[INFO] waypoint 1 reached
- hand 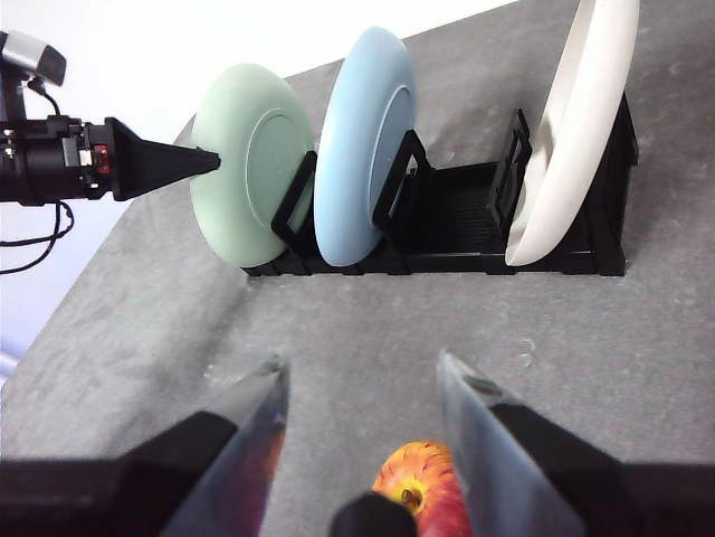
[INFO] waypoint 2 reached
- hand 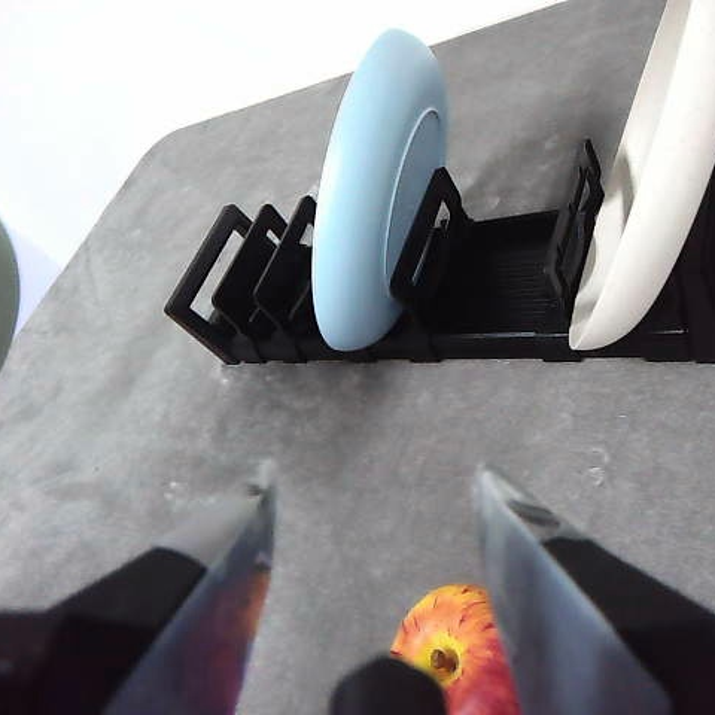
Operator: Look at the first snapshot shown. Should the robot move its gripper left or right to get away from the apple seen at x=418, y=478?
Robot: Left.
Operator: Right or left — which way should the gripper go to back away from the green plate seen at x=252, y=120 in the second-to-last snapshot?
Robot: Right.
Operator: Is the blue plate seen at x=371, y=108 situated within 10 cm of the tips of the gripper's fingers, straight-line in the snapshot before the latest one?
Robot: No.
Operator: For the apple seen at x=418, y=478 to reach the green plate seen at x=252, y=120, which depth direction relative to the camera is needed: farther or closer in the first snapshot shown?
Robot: Farther.
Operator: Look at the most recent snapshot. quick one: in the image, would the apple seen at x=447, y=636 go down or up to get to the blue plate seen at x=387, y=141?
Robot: Up.
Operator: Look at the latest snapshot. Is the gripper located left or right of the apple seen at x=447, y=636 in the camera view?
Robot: Left.
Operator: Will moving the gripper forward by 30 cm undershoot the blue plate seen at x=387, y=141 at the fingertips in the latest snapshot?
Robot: No.
